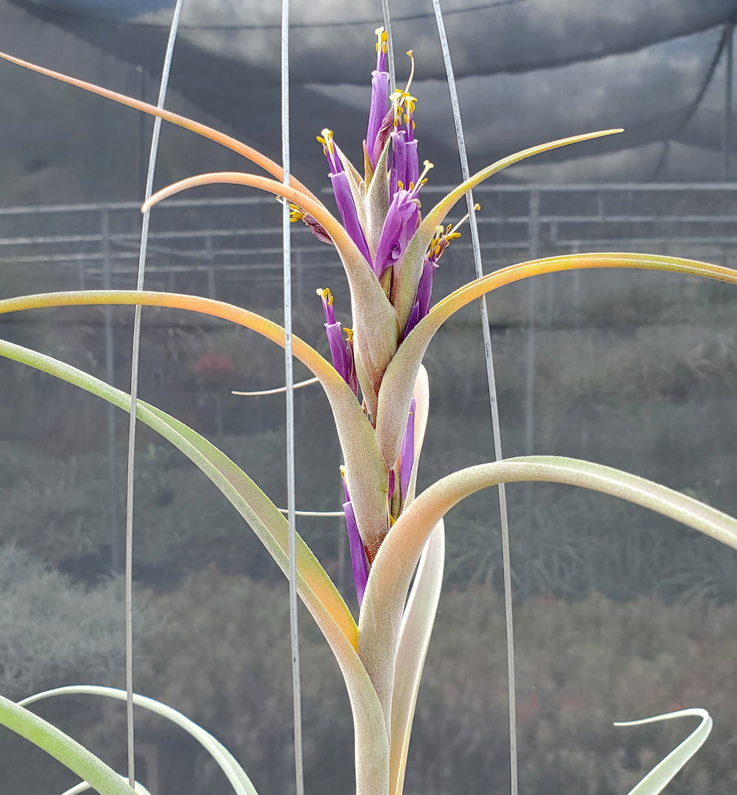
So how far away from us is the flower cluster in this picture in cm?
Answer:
31.1 cm
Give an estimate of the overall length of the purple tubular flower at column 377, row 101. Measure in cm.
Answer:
4.3 cm
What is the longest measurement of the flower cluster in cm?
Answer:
17.1 cm
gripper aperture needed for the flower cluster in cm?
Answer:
4.5 cm
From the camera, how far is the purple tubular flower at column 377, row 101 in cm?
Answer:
32.3 cm
